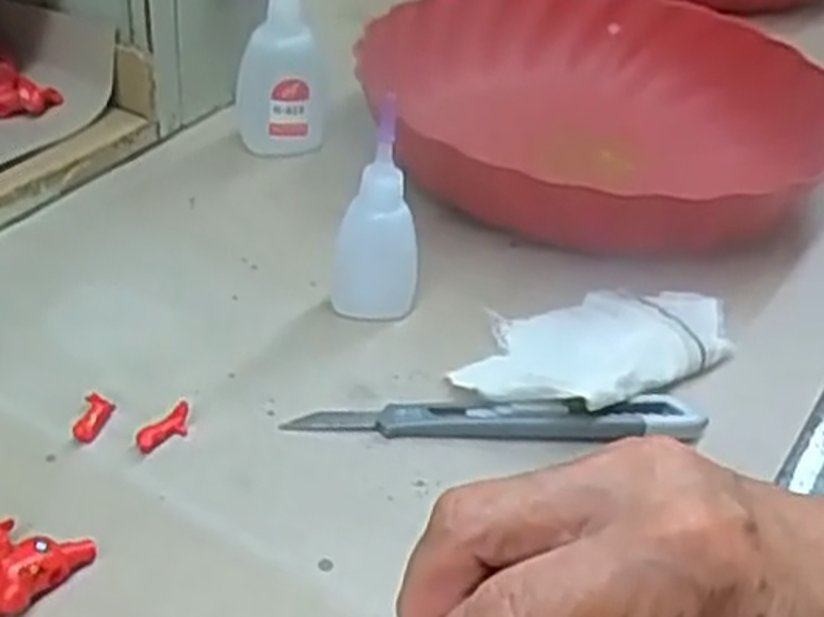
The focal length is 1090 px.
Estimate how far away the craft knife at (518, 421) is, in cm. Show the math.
Edges: (292, 419), (706, 419)
Actual size across the view ≈ 15.1 cm
Apparent size = 706 - 292 = 414 px
Distance from the camera = focal length × actual size / apparent size = 1090 × 15.1 / 414 = 39.8 cm
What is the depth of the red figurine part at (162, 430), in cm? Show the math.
Edges: (137, 448), (189, 410)
Actual size across the view ≈ 2.3 cm
Apparent size = √((189 - 137)² + (448 - 410)²) = 64 px
Distance from the camera = focal length × actual size / apparent size = 1090 × 2.3 / 64 = 39.2 cm
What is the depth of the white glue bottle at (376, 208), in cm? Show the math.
Edges: (385, 95), (385, 320)
Actual size across the view ≈ 8.9 cm
Apparent size = 320 - 95 = 225 px
Distance from the camera = focal length × actual size / apparent size = 1090 × 8.9 / 225 = 43.1 cm
